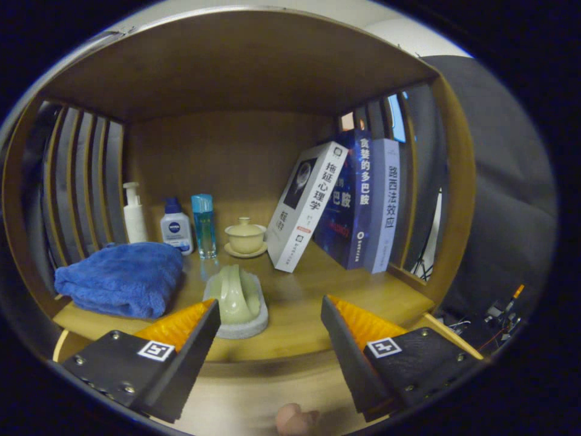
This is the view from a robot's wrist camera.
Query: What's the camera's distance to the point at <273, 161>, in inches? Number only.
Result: 17.7
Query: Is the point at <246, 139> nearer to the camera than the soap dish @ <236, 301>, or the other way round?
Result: soap dish @ <236, 301>
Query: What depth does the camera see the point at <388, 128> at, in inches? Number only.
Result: 11.1
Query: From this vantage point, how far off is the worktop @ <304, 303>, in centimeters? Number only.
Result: 23.6
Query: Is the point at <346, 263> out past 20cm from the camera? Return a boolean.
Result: true
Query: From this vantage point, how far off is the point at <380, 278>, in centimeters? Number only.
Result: 29.2
